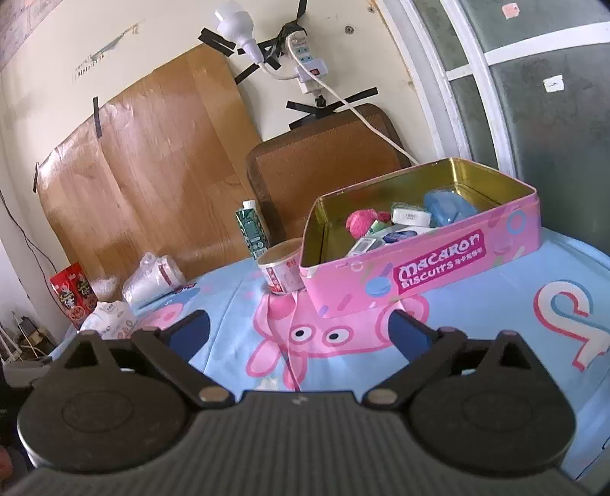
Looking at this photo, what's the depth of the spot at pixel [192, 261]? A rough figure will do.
Somewhere near 71 cm.

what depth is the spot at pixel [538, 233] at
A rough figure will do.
It's about 23 cm away.

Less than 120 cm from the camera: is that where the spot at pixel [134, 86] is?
Yes.

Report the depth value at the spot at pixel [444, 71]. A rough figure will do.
I'd estimate 49 cm.

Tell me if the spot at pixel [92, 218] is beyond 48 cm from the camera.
Yes.

